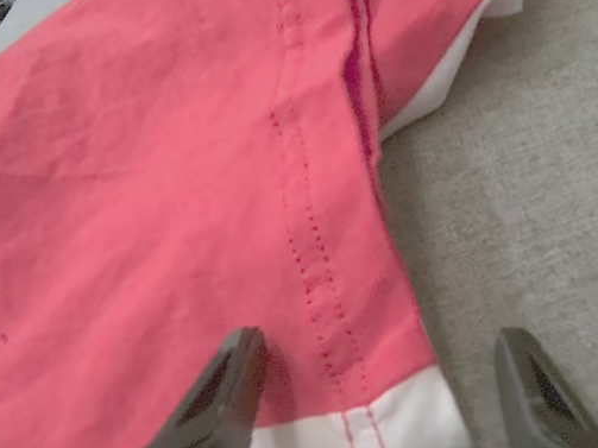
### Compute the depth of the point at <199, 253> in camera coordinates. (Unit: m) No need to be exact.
0.13

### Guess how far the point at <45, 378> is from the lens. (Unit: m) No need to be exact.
0.14

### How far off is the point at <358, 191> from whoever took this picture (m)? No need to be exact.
0.12

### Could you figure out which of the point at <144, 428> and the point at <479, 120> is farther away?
point at <479, 120>

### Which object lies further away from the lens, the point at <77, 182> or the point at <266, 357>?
point at <77, 182>

